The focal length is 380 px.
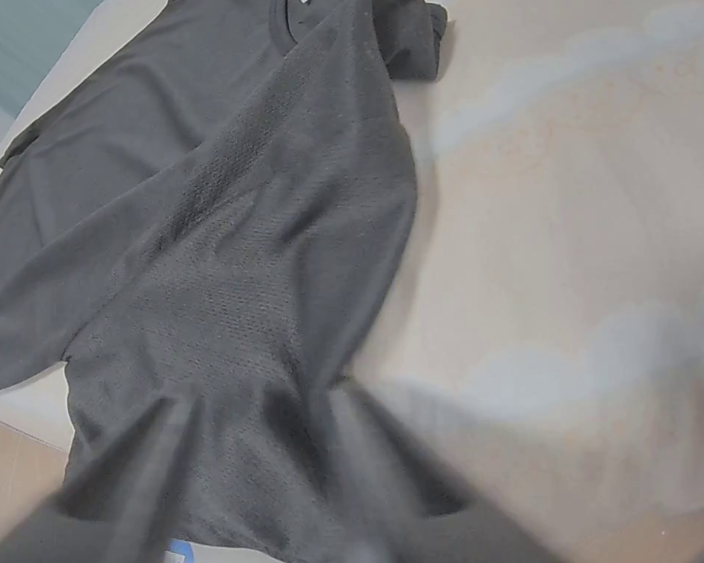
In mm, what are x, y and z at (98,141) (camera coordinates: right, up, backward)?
(-213, 113, -262)

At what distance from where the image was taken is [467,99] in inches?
4.60

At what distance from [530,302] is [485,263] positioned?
15 mm

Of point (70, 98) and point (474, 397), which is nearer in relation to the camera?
point (474, 397)

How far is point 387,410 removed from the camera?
4.11 inches

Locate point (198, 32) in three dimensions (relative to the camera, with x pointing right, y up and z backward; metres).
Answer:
(-0.122, 0.206, -0.256)

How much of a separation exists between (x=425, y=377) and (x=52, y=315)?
0.222 metres

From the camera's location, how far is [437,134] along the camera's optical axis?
0.119m

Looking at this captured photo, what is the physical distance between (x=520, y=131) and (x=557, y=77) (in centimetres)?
2.2

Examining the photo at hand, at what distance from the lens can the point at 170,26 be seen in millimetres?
296

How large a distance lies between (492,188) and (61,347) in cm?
22.3

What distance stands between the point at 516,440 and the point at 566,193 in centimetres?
5.9

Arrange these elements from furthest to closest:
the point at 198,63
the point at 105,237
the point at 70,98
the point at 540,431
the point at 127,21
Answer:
the point at 127,21 > the point at 70,98 > the point at 198,63 > the point at 105,237 > the point at 540,431

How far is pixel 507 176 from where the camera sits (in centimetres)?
10.3

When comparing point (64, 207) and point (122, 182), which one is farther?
point (64, 207)

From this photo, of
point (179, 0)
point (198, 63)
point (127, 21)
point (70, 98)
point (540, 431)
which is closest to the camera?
point (540, 431)

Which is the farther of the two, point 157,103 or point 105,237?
point 157,103

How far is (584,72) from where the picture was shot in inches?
3.89

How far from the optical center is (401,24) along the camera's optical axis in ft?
0.402

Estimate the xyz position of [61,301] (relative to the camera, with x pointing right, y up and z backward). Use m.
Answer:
(-0.175, -0.021, -0.195)

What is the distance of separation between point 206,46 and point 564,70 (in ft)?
0.799

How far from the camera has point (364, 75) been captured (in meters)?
0.120

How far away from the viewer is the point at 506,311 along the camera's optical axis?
9.5 cm
